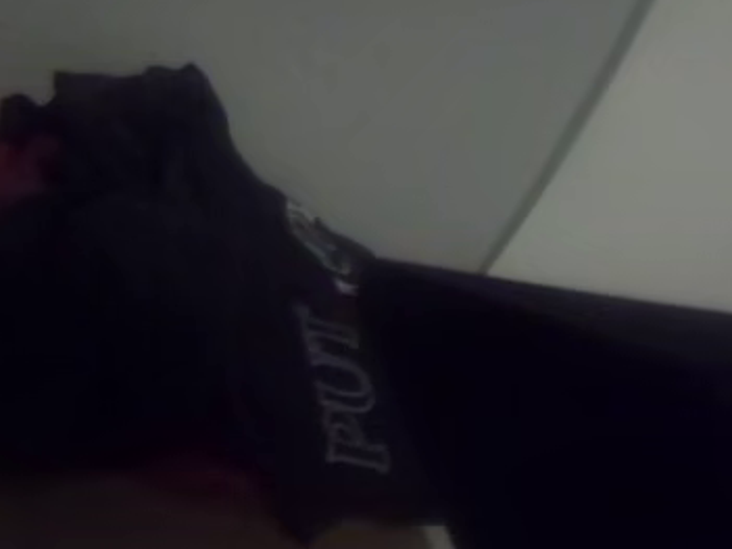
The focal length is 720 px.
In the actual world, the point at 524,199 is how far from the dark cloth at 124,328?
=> 68 centimetres
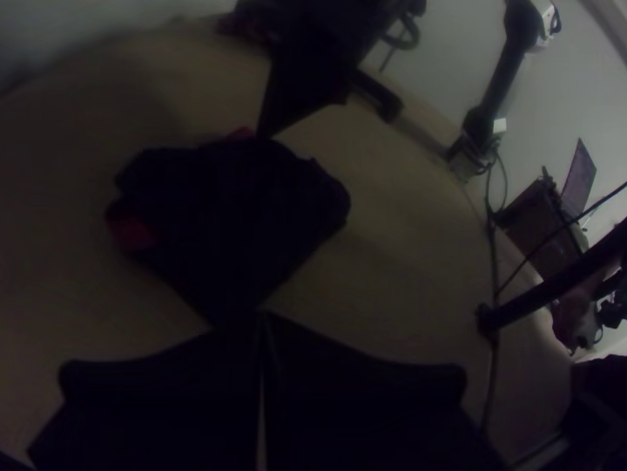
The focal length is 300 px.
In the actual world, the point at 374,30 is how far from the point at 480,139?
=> 41 centimetres
